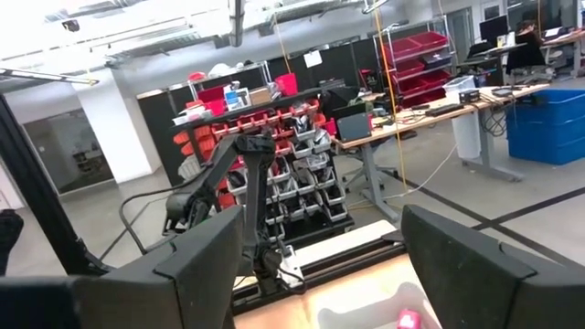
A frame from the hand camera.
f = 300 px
Please tell me the depth of the spot at pixel column 319, row 137 as seen from the camera. Reply in plain English.
2.29m.
How far off is the spot at pixel column 529, row 260 from whoever took this picture? Reply in plain English.
Estimated at 0.06m.
How far away does the spot at pixel column 101, row 128 sit from the point where this was shot? Reply in plain English.
It's 5.17m away.
How far into the scene is the spot at pixel column 503, row 148, counting from the camera? Reply in plain English.
It's about 3.34m away.
So how far away from us is the spot at pixel column 69, row 111 in this picture? Reply in plain English.
5.00m.
The spot at pixel column 74, row 138 is how far from the camera? Reply in plain English.
That's 5.13m.
